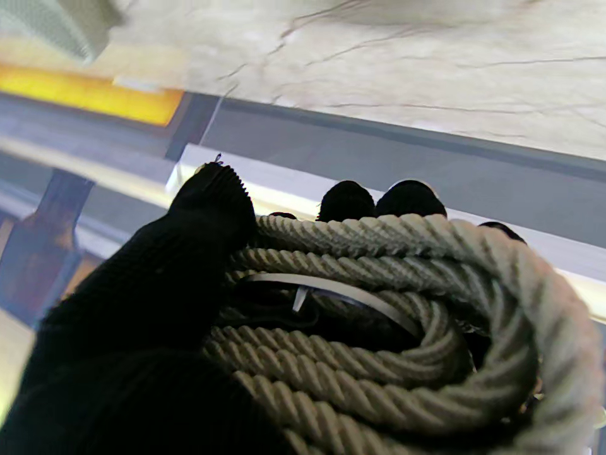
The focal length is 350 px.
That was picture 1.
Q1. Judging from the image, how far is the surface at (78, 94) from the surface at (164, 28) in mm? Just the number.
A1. 379

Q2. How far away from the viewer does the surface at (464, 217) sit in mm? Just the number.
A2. 353

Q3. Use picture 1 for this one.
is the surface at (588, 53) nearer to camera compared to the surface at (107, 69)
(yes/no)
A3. yes

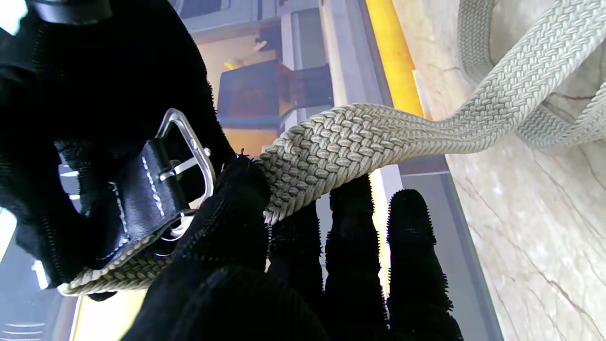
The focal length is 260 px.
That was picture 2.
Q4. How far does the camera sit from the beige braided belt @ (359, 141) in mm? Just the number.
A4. 110

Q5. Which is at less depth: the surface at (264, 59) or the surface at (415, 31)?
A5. surface at (415, 31)

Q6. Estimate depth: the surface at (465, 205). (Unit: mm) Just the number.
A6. 403

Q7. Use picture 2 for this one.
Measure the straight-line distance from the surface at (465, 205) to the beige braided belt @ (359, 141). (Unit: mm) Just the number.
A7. 381

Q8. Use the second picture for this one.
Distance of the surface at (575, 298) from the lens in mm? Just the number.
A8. 213

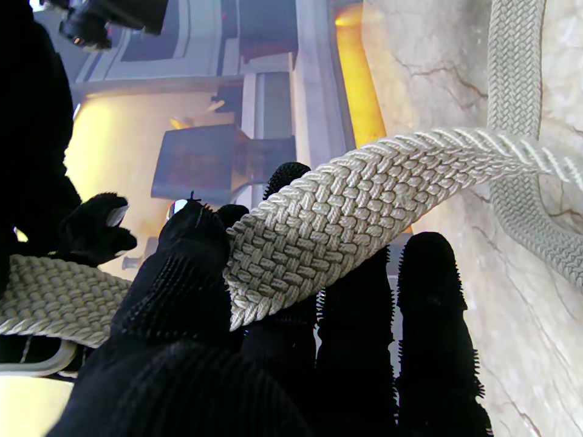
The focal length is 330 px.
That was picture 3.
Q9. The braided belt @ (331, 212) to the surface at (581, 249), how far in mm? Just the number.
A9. 189

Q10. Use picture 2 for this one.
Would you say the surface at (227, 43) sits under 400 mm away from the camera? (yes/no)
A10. no

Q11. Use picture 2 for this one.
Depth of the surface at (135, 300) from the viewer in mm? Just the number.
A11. 419

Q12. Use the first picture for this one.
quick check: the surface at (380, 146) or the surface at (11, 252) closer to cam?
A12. surface at (380, 146)

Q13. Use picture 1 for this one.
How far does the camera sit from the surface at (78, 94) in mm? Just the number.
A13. 645

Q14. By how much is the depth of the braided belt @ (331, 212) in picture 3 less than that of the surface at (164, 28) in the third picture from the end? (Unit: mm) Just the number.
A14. 265

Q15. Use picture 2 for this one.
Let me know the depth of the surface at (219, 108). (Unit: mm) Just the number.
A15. 568

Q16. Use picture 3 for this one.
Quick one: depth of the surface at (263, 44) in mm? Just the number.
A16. 797

